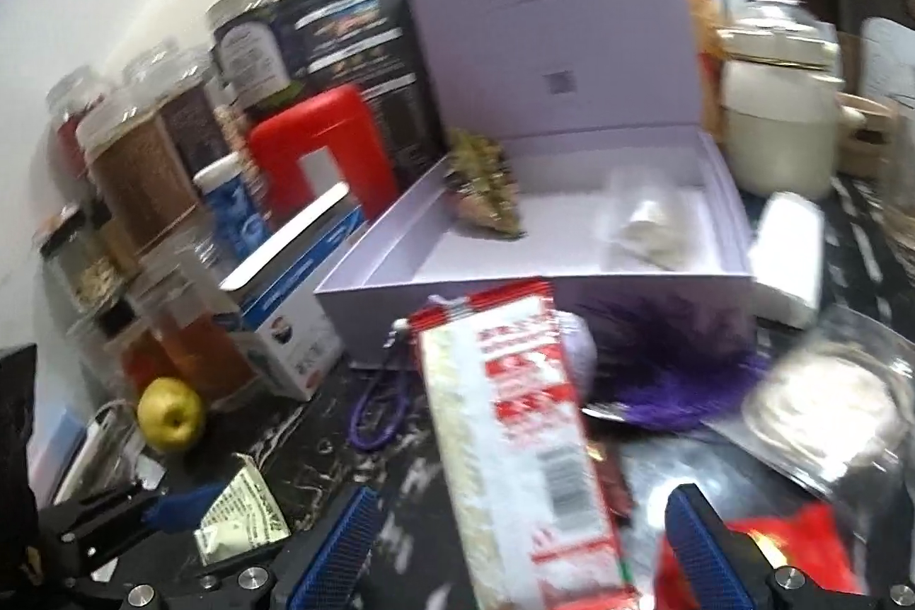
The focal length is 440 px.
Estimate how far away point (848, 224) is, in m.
0.258
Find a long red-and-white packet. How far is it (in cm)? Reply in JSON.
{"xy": [523, 471], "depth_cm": 14.8}
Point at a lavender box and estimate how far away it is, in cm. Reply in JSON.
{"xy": [649, 296], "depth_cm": 16.9}
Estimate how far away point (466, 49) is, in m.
0.291
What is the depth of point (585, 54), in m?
0.274
